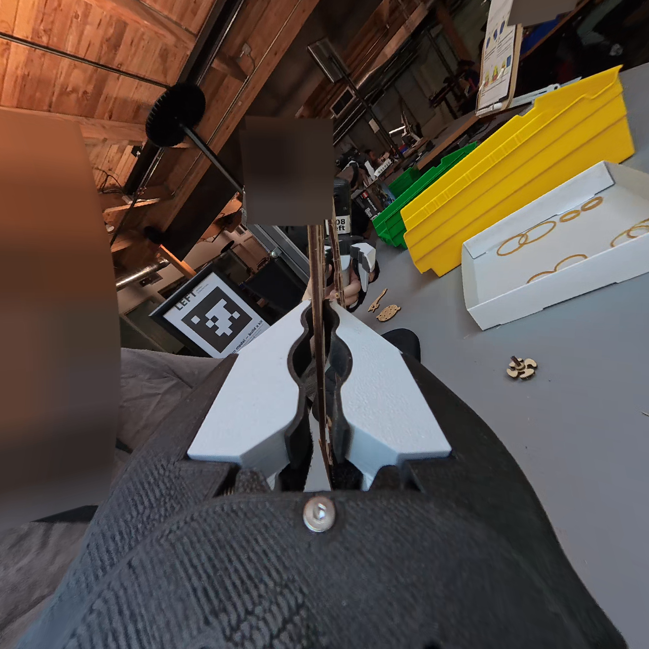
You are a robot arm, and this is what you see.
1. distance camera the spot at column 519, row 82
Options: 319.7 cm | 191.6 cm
319.7 cm
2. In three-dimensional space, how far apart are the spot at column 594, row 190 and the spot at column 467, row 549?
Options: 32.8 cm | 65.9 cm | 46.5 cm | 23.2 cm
46.5 cm
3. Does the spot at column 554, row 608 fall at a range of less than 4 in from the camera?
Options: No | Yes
Yes
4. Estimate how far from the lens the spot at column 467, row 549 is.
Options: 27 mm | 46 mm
46 mm
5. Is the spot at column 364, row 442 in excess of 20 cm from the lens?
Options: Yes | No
No
